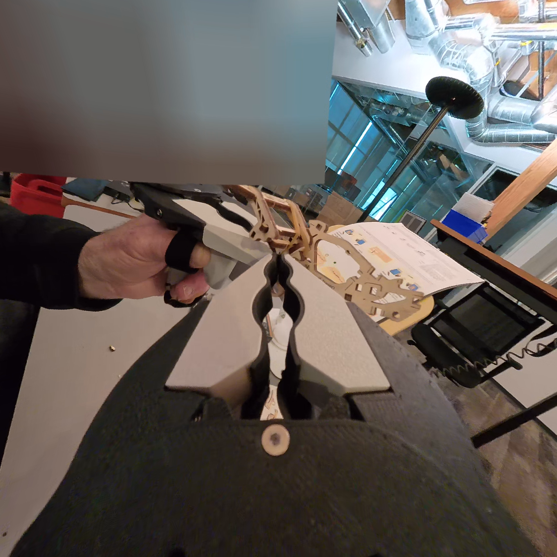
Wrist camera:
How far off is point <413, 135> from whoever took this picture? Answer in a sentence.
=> Point <413, 135> has a depth from the camera of 3.75 m.
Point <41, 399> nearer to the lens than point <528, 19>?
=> Yes.
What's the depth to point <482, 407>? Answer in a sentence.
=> The camera is separated from point <482, 407> by 2.63 m.
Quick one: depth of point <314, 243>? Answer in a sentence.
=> The distance between the lens and point <314, 243> is 0.15 m.
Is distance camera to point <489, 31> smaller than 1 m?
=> No.
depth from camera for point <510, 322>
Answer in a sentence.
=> The distance from the camera to point <510, 322> is 1.78 m.
